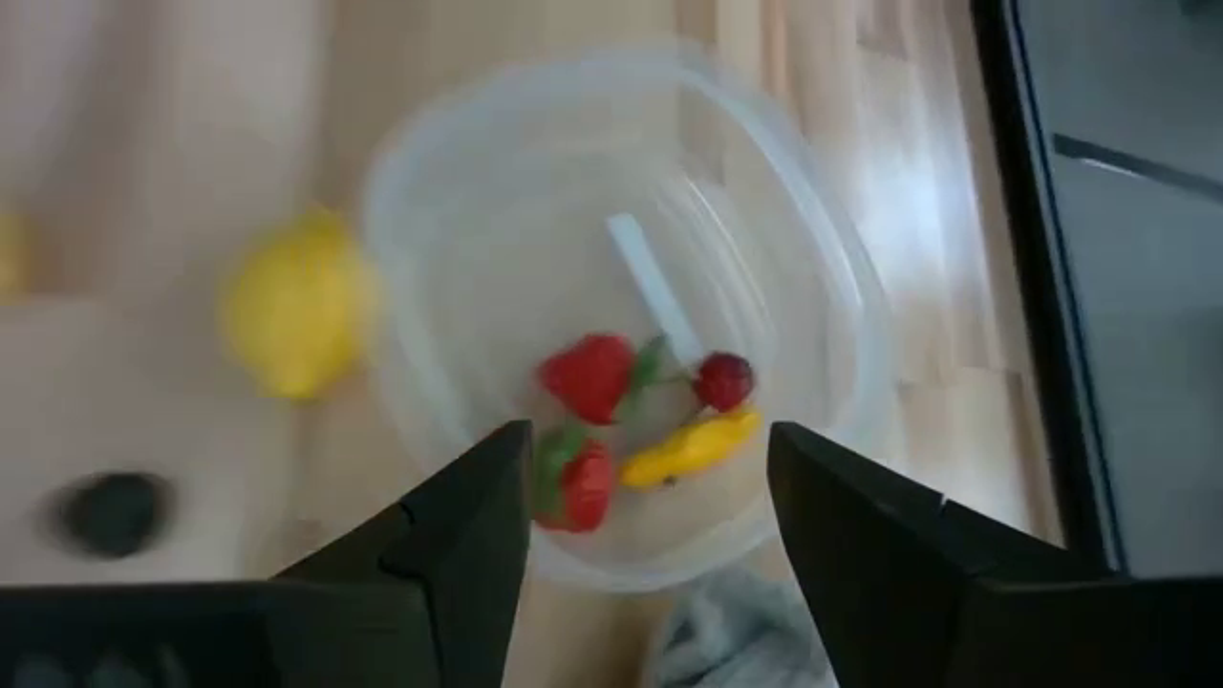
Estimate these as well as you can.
Answer up or down. In the frame, which way is the grey cloth at (736, 639) from the red strawberry at (723, 383)? -> down
Is the red strawberry at (723, 383) narrow enough to grasp if the fingers open to 10 mm? -> no
